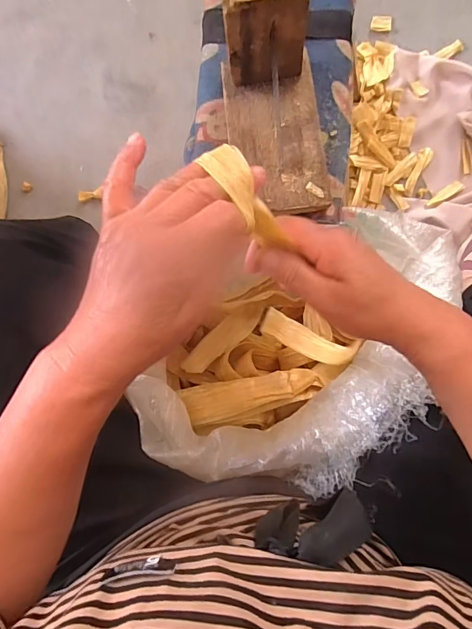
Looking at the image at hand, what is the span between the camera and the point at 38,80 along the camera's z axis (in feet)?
2.89

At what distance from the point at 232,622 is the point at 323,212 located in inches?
11.38

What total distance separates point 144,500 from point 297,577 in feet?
0.76

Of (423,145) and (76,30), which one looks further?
(76,30)

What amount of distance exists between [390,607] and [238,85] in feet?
1.21

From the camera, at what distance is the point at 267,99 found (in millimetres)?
349

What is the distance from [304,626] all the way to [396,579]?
2.05 inches

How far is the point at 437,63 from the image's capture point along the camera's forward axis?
75.2 cm

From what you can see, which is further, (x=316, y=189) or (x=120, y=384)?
(x=316, y=189)

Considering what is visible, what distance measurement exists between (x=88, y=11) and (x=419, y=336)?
3.214 ft

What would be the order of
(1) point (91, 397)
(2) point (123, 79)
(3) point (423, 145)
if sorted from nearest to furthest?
(1) point (91, 397)
(3) point (423, 145)
(2) point (123, 79)

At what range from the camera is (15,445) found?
0.791ft

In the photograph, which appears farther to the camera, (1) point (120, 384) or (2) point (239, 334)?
(2) point (239, 334)

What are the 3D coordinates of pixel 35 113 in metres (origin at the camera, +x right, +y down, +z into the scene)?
(-0.408, -0.412, 0.870)

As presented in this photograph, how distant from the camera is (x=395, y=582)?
0.22m

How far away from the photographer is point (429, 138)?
76.5 cm

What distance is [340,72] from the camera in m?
0.36

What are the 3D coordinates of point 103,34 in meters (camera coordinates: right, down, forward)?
(-0.270, -0.572, 0.862)

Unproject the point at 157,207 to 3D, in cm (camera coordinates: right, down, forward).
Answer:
(-4.4, -6.0, 23.9)

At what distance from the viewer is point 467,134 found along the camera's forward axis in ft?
2.48

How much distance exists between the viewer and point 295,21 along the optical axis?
27.9cm

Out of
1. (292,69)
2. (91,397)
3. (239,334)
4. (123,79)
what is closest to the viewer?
(91,397)

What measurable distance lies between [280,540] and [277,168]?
280 millimetres
